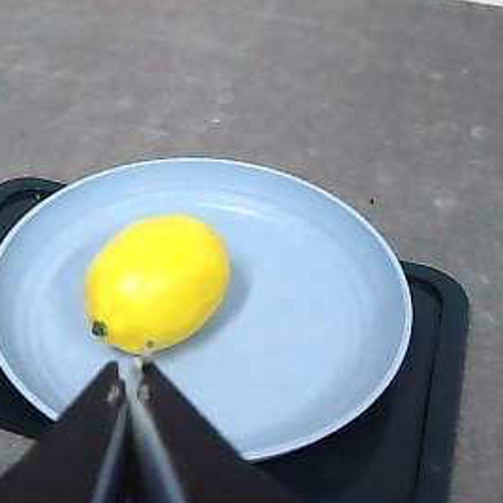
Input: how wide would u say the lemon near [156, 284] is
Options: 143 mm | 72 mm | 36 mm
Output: 72 mm
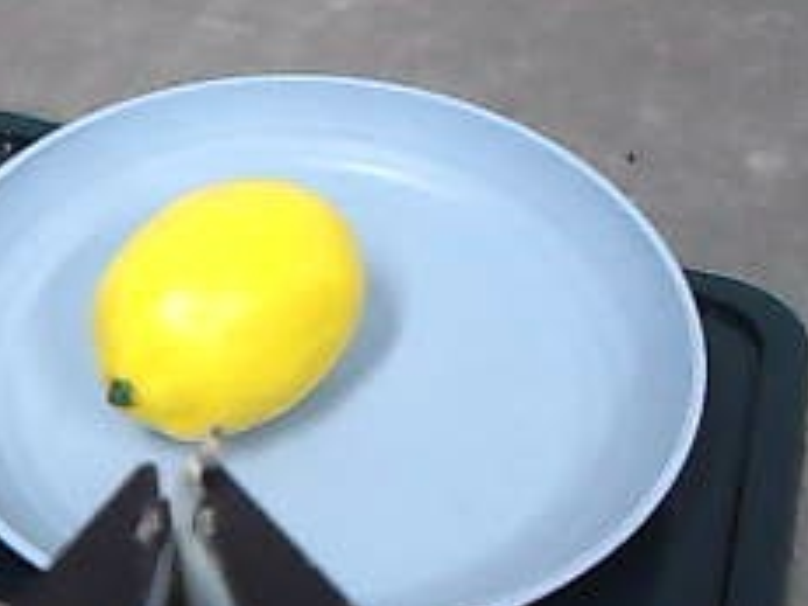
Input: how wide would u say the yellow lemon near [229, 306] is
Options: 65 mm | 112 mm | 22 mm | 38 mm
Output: 65 mm
